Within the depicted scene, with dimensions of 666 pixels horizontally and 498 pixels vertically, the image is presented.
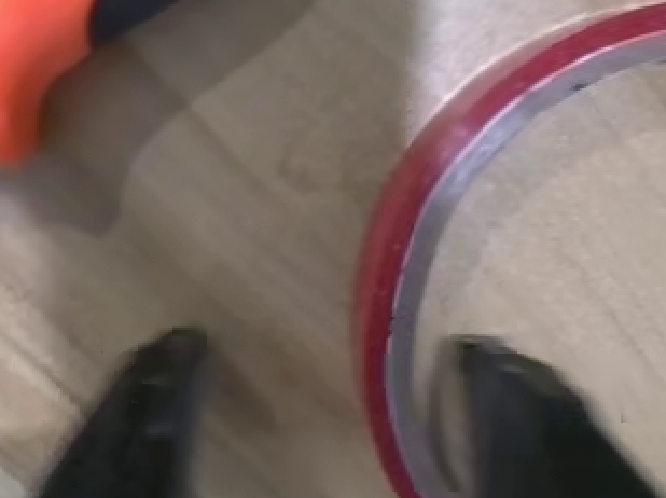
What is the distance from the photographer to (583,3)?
0.12 meters

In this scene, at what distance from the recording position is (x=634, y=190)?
0.13m

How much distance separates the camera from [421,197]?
0.12 m

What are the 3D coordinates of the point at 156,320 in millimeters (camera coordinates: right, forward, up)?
(-25, 121, -10)

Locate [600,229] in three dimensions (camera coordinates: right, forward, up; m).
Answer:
(0.038, 0.128, 0.003)

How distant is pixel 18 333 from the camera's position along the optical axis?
4.64 inches

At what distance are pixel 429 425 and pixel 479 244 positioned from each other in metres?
0.03

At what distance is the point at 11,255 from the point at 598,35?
85mm

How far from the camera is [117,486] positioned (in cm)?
8.8

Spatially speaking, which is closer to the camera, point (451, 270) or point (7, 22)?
point (7, 22)

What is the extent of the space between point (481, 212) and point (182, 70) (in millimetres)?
47

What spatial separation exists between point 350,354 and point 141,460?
1.66 inches

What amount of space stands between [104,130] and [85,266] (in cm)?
1.9

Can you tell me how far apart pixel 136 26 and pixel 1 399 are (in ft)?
0.18

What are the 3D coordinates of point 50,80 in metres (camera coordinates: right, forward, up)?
(-0.036, 0.108, 0.021)

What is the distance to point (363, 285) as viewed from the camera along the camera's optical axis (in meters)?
0.12

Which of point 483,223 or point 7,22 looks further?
point 483,223

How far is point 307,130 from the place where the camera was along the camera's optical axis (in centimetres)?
11.8

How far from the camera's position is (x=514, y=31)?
11.9cm

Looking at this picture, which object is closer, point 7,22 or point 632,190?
point 7,22

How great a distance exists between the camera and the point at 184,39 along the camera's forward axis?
0.11 m
